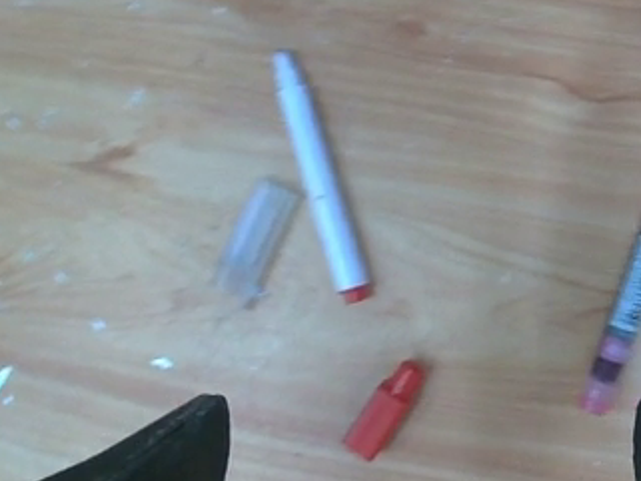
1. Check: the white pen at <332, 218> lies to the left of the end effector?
yes
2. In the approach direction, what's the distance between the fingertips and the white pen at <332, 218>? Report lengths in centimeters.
approx. 10.2 centimeters
